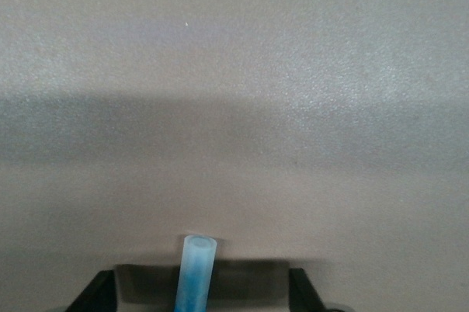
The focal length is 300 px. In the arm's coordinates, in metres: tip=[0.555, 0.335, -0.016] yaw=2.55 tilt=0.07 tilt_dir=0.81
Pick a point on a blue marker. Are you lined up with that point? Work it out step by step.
Blue marker: pixel (193, 289)
Spot straight below the gripper: (202, 275)
Gap right in the picture ≈ -0.002 m
Gap up in the picture ≈ 0.007 m, ignoring height (the point only appears below the landing spot because of the viewpoint)
Picture right, in the arm's axes = (cos(yaw), sin(yaw)) = (cos(2.55), sin(2.55)) = (-0.830, 0.558)
Picture up, in the arm's axes = (-sin(yaw), cos(yaw)) = (-0.558, -0.830)
Move = gap right * picture right + gap up * picture up = -0.002 * (-0.830, 0.558) + 0.007 * (-0.558, -0.830) = (-0.002, -0.007) m
Target = tip + move = (0.555, 0.335) + (-0.002, -0.007) = (0.553, 0.328) m
Length of the move = sqrt((-0.002)^2 + (-0.007)^2) = 0.007 m
Lined up (within 0.02 m)? 0.007 < 0.02, so yes
